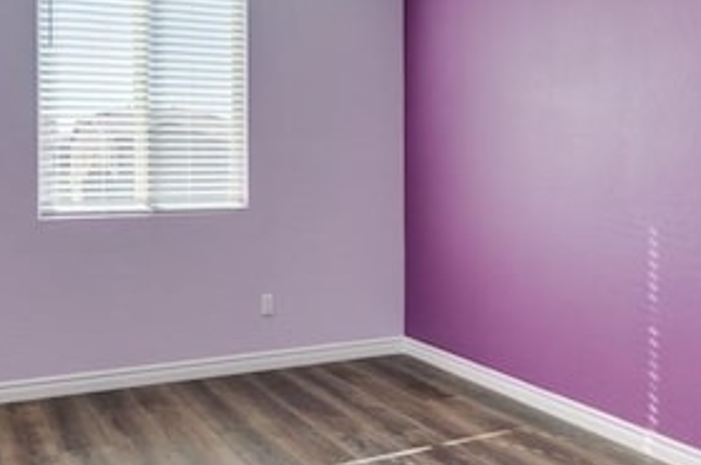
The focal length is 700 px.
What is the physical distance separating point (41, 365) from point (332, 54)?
236cm

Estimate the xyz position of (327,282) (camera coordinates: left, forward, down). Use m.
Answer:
(0.17, 4.26, 0.28)

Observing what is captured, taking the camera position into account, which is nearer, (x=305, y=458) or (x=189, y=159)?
(x=305, y=458)

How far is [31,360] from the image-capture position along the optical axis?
11.1ft

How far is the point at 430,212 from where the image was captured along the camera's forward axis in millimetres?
4290

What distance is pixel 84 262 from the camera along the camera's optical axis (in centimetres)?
347

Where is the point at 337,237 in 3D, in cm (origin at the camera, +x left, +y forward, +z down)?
(11, 428, 1)

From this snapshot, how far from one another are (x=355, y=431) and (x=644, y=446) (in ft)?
3.80

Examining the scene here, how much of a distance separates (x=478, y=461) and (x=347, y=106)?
2082mm

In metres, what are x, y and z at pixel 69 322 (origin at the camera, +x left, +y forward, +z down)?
(1.44, 3.46, 0.46)

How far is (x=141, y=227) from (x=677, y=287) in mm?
2434

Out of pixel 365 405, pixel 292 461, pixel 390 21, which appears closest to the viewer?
pixel 292 461

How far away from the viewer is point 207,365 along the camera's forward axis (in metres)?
3.86

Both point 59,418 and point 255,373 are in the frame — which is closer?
point 59,418

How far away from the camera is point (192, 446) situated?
2.99 meters

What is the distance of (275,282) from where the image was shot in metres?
4.07

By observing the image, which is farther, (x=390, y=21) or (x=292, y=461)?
(x=390, y=21)

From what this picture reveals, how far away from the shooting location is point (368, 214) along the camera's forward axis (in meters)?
4.37

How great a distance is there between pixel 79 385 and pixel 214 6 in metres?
2.14

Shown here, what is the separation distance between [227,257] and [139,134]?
0.84 metres

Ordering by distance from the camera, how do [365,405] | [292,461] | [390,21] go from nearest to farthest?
[292,461], [365,405], [390,21]

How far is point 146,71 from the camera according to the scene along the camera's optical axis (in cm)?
356

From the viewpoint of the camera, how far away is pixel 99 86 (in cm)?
342
